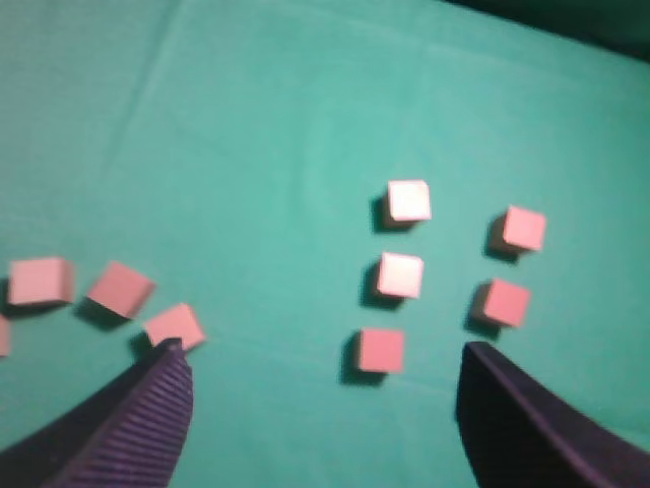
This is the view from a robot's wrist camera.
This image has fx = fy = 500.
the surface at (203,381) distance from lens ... 36.6cm.
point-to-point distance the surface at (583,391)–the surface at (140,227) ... 37.4cm.
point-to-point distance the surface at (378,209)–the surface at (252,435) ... 20.0cm.
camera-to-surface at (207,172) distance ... 41.1cm.
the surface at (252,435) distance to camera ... 36.2cm.
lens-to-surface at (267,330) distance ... 38.2cm.
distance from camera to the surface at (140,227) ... 38.8cm.
